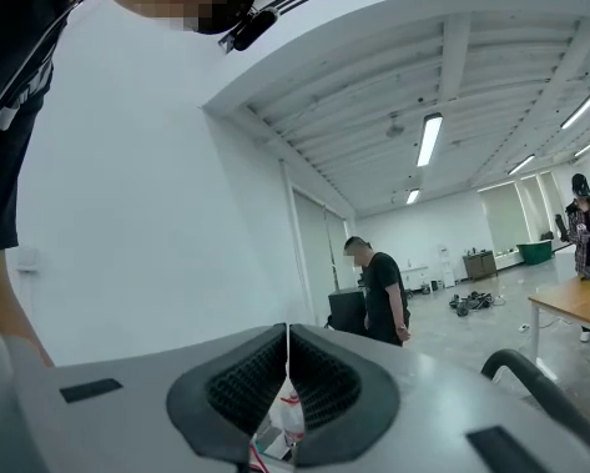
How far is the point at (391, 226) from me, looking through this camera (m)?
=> Estimated at 5.15 meters.
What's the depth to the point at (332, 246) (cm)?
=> It's roughly 391 centimeters from the lens.
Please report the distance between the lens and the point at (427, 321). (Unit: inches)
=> It's about 118 inches away.
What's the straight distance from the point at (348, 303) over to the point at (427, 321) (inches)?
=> Just about 91 inches.
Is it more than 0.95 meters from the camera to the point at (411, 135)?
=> Yes
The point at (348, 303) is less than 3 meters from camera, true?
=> Yes
